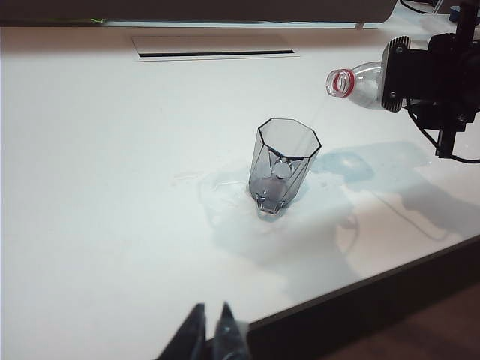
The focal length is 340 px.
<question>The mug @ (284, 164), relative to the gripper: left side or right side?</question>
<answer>right</answer>
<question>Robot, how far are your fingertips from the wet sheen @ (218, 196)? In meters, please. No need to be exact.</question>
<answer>0.38</answer>
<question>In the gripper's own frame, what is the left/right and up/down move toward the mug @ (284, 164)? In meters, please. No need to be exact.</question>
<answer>right by 0.05 and down by 0.10</answer>
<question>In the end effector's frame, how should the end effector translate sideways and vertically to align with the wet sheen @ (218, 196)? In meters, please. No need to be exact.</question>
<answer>left by 0.03 and down by 0.17</answer>
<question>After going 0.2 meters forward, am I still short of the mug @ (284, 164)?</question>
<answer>yes</answer>
